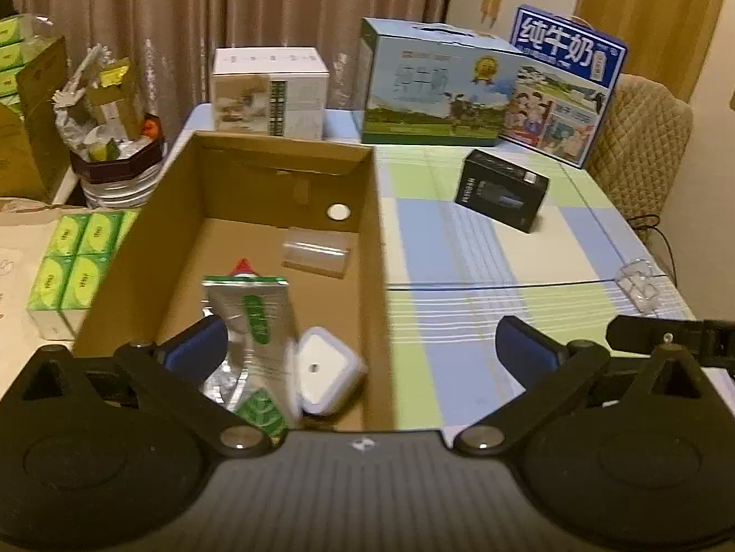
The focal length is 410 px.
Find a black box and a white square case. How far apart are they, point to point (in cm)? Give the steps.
Black box: at (502, 195), depth ≈ 56.5 cm
White square case: at (327, 365), depth ≈ 32.0 cm
Gap in the image plane ≈ 27.7 cm
Depth gap = 56.5 - 32.0 = 24.5 cm
Distance = √(gap in the image plane² + depth gap²) = √(27.7² + 24.5²) = 37.0 cm
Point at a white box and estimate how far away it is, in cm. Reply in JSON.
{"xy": [268, 92], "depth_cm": 59.8}
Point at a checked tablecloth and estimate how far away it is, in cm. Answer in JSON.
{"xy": [460, 267], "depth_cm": 50.7}
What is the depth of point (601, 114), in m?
0.681
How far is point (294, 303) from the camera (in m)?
0.425
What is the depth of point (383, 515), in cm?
4.4
